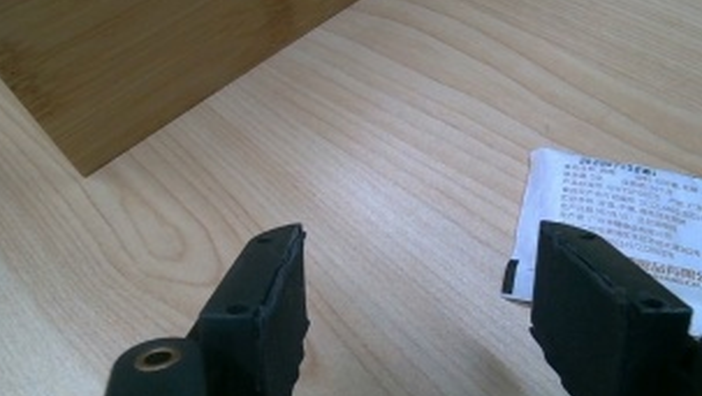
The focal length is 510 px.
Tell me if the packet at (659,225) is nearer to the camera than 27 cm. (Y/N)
Y

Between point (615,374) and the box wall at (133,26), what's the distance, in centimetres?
14.3 cm

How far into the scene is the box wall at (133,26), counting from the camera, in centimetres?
14.5 cm

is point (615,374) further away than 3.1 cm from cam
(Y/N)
Y

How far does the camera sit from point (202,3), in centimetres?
15.6 cm

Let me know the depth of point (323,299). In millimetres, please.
129 mm

